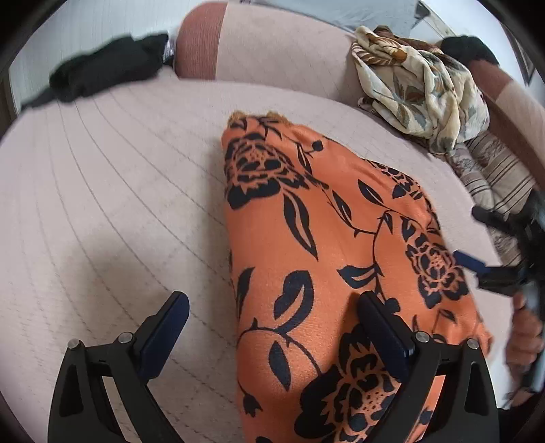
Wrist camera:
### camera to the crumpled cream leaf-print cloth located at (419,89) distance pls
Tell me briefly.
Maybe 0.313m.

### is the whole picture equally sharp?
no, the middle is fairly clear but some things around the edges are blurry.

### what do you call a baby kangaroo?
a joey

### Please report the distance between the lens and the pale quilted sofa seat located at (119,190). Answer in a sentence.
The camera is 0.152m from the pale quilted sofa seat located at (119,190).

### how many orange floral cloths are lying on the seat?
just one

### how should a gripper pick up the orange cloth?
pinch a raised fold gently and lift slowly so the fabric doesn't slip or snag.

